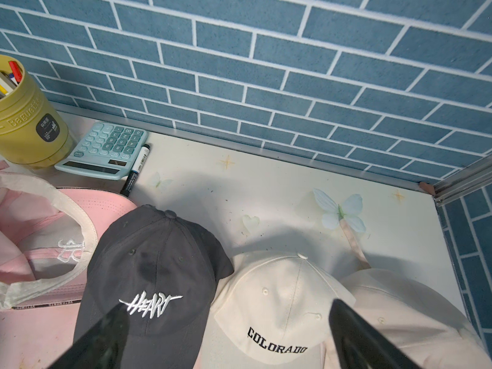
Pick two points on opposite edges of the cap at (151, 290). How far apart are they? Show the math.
Real size: about 17.2 cm
Edge pixels: (89, 264), (208, 315)
Size in pixels = sqrt((208 - 89)^2 + (315 - 264)^2) = 129 px
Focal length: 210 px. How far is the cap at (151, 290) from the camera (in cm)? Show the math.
Depth = focal length * real size / size in pixels = 210 * 17.2 / 129 = 28.0 cm
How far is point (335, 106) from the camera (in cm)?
38.1
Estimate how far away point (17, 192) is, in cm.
32.4
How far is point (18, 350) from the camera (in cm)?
29.0
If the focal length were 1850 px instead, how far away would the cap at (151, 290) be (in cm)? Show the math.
Depth = focal length * real size / size in pixels = 1850 * 17.2 / 129 = 246.7 cm
